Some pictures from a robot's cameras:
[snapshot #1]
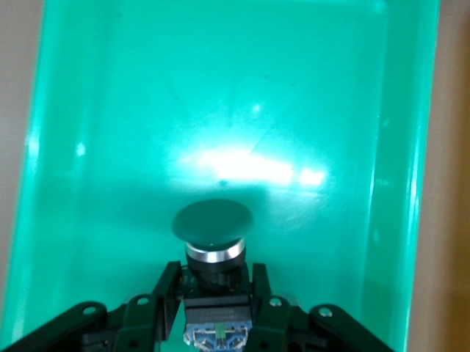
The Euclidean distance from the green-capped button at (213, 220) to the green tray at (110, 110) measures 12.0 centimeters.
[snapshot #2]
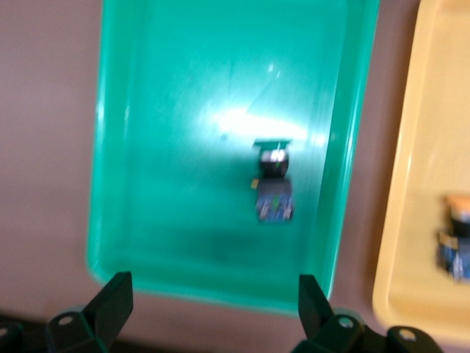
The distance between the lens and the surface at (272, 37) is 28.0 centimeters.
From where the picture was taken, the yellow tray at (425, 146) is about 28.0 centimeters away.
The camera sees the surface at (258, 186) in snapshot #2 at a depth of 27.0 centimeters.
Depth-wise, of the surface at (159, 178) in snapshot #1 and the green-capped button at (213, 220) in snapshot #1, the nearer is the green-capped button at (213, 220) in snapshot #1.
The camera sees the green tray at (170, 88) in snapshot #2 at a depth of 29.3 centimeters.
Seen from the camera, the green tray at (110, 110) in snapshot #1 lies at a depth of 20.3 centimeters.
